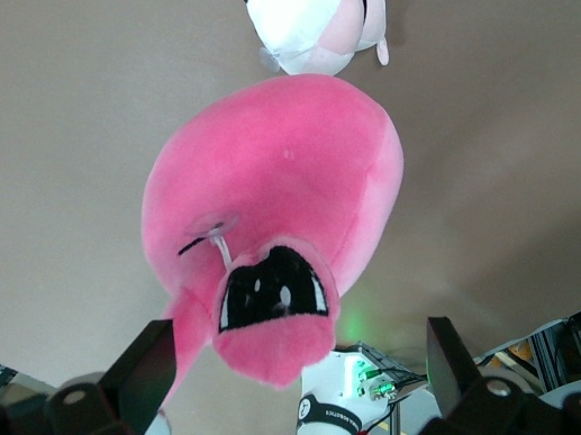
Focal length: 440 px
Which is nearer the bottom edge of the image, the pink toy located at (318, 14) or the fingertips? The fingertips.
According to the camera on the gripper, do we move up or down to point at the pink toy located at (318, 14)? Up.
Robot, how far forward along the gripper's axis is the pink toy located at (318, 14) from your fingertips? Around 24 cm.
